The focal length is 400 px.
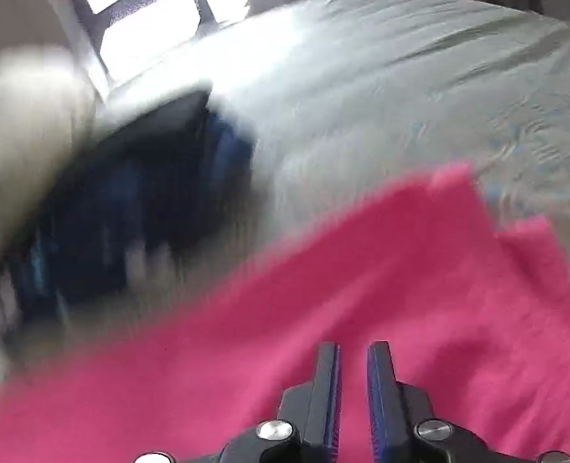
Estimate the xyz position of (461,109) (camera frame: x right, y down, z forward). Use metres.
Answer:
(0.153, -0.111, 0.316)

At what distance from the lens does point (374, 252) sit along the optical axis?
0.21m

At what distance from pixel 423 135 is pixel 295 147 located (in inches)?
4.79

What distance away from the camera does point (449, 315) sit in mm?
166

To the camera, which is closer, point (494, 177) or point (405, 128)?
point (494, 177)

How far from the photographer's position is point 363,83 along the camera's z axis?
431mm

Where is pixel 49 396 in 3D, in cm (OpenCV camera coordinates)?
(-19.2, 12.4, 25.4)

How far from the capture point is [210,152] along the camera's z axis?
33.6 cm

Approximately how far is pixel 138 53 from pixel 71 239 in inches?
81.79

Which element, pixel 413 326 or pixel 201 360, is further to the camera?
pixel 201 360

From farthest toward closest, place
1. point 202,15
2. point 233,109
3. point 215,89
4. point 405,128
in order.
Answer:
point 202,15, point 215,89, point 233,109, point 405,128

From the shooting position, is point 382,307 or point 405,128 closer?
point 382,307

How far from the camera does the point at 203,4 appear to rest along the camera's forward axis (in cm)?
186.0

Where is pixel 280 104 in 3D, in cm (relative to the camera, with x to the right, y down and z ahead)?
(-0.9, -15.5, 47.2)

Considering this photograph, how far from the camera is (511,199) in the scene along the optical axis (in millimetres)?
218

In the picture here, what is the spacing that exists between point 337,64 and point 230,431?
483 millimetres

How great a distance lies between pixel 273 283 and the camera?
0.733 ft

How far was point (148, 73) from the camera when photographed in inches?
45.45

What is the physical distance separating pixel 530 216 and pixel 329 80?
13.44 inches

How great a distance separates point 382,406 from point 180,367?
16.7cm

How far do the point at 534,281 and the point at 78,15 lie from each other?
2.37 m

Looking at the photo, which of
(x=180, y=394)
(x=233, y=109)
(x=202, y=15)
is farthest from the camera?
(x=202, y=15)

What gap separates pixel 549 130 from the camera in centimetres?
25.0
